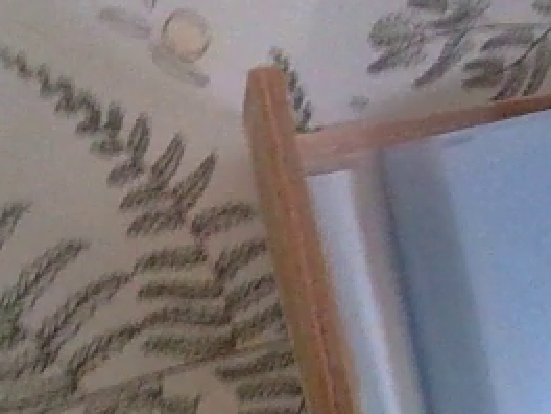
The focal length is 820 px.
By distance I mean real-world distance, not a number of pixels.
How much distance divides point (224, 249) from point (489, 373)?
0.164 ft

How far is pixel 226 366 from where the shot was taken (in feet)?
0.424

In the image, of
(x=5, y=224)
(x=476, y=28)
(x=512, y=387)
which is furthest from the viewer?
(x=476, y=28)

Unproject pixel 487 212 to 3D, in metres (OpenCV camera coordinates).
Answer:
(0.036, 0.001, 0.136)

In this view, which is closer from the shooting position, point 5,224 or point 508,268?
point 5,224

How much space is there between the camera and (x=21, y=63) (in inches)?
4.63

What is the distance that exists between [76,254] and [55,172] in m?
0.012

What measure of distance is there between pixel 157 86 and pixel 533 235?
0.223ft

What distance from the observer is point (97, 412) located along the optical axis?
11.9 cm

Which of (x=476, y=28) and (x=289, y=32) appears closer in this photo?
(x=289, y=32)

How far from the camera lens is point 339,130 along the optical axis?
0.462ft

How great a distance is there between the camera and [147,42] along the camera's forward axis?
4.98 inches

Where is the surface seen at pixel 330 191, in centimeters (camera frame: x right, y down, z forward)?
(0.9, -0.3, 13.4)

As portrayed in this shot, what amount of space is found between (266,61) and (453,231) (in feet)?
0.139

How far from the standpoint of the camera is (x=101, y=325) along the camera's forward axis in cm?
12.0

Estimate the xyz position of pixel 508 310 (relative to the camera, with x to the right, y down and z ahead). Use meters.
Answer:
(0.040, 0.018, 0.137)

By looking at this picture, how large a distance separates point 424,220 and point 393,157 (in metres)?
0.012

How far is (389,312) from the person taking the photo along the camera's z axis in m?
0.138

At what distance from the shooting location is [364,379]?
0.137 metres

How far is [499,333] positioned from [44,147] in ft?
0.260

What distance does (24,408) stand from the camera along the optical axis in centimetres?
11.4

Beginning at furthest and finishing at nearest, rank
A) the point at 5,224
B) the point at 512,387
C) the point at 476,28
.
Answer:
1. the point at 476,28
2. the point at 512,387
3. the point at 5,224
